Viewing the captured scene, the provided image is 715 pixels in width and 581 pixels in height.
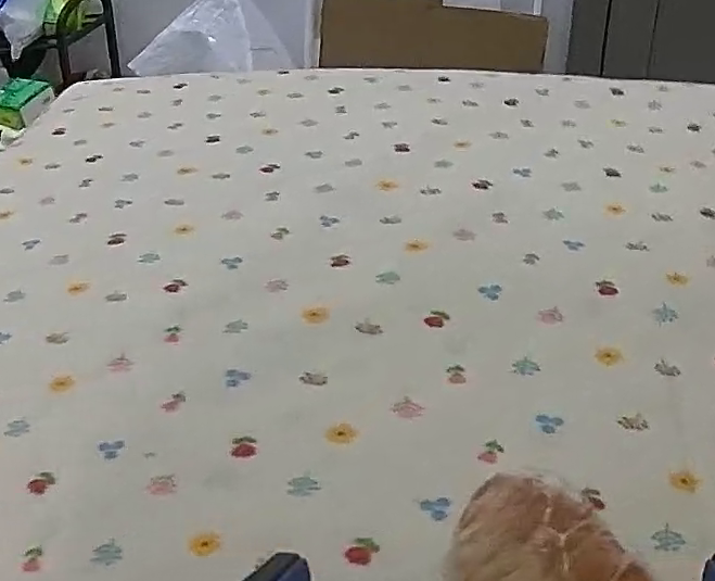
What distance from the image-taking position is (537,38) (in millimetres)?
1465

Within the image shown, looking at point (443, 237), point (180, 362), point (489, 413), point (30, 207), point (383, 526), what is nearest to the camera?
point (383, 526)

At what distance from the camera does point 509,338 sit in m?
0.233

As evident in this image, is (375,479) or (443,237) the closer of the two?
(375,479)

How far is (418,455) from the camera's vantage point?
0.198m

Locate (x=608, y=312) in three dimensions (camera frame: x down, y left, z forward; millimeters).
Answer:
(6, -77, 240)

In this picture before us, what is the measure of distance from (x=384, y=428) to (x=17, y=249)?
0.172 m

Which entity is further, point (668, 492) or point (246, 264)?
point (246, 264)

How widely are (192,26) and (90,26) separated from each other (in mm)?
312

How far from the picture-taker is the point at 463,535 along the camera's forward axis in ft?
0.550

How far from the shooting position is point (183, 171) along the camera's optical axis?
1.102 ft

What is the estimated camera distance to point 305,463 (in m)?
0.199

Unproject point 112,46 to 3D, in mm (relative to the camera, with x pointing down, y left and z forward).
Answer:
(-540, 555, 1682)

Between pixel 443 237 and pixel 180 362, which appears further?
pixel 443 237

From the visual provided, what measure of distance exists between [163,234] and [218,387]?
9.1 centimetres

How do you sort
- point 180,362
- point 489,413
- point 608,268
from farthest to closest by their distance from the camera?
point 608,268
point 180,362
point 489,413

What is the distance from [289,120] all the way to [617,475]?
0.794 ft

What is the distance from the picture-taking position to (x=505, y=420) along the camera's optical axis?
0.206 m

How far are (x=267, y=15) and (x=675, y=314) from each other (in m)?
1.508

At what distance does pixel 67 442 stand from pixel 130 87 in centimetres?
27.1

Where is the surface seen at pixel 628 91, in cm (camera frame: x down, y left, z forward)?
(-10.3, -13.4, 38.6)

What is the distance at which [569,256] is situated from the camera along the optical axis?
0.265 m

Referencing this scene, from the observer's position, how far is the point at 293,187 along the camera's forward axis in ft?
1.036
